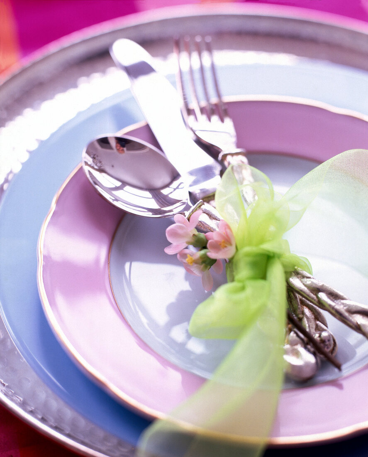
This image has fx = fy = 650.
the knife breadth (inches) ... 0.7
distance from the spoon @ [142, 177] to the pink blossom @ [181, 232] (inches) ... 2.1
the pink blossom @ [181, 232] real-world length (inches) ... 0.9
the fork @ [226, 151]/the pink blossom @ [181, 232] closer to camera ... pink blossom
